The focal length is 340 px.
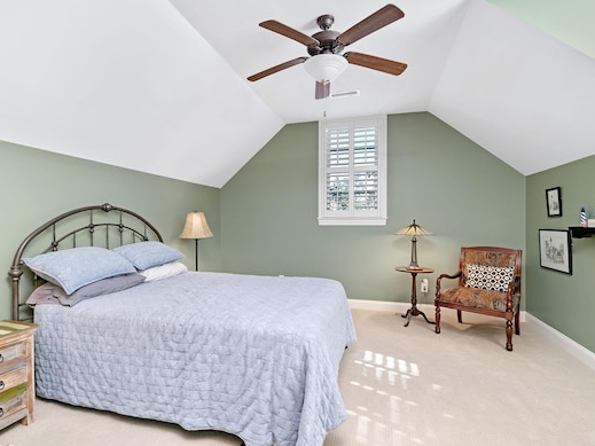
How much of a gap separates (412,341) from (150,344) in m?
2.77

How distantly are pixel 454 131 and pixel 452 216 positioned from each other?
1146mm

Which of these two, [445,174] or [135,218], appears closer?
[135,218]

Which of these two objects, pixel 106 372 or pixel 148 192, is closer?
pixel 106 372

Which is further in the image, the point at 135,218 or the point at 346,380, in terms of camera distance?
the point at 135,218

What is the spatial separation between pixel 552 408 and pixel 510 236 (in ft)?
8.66

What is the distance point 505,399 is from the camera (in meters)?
2.55

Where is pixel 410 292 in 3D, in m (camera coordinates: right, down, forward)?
(1.58, 0.99, 4.88)

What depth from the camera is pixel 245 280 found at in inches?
125

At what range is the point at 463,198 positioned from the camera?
475cm

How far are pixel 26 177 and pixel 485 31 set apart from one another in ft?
12.0

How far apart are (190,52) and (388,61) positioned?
5.27ft

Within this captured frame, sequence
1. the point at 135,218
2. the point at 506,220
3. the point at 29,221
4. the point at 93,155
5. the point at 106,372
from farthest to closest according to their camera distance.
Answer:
1. the point at 506,220
2. the point at 135,218
3. the point at 93,155
4. the point at 29,221
5. the point at 106,372

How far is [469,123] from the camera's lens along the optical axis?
167 inches

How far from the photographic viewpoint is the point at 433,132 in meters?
4.84

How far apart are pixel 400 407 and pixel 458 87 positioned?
10.2 feet

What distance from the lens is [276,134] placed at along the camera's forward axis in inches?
212

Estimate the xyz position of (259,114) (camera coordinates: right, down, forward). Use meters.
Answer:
(-0.51, -1.43, 4.49)

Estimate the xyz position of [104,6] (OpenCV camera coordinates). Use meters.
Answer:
(-1.21, -1.36, 2.09)

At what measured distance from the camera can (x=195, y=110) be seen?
139 inches

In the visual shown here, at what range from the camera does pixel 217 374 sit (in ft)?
6.30

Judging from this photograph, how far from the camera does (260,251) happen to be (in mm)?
5452

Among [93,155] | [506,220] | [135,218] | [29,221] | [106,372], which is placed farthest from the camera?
[506,220]
